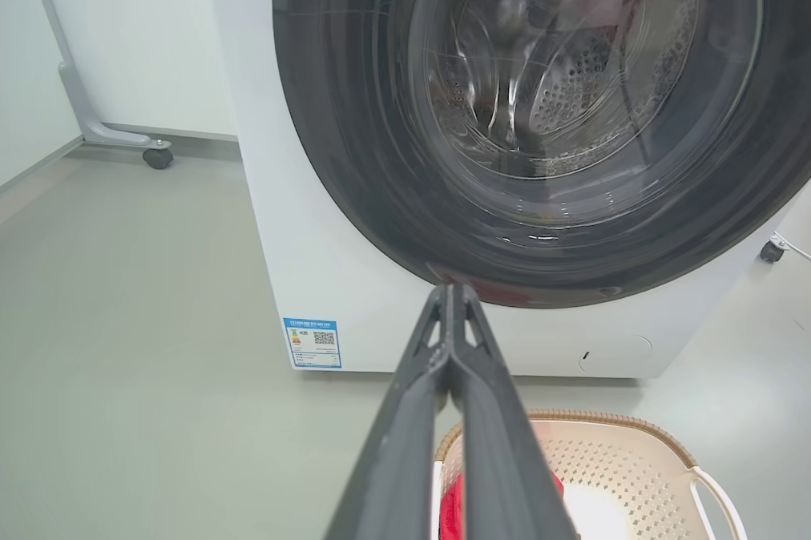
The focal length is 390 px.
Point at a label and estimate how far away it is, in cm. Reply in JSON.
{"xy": [312, 336], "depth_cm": 54.5}
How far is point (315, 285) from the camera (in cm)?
48.3
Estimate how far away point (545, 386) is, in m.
0.70
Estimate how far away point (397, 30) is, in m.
0.31
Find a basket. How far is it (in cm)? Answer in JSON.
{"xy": [628, 473], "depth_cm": 49.2}
